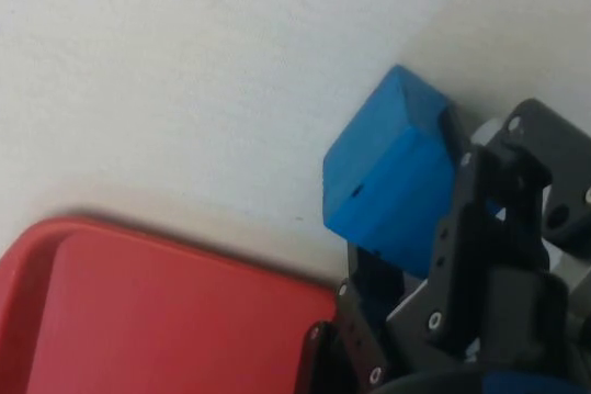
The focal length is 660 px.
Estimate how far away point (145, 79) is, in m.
0.252
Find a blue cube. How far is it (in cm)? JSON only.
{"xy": [396, 184], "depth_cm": 21.9}
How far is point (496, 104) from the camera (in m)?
0.265
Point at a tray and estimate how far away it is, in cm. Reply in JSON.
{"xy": [138, 360], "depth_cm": 34.1}
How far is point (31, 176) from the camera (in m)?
0.274
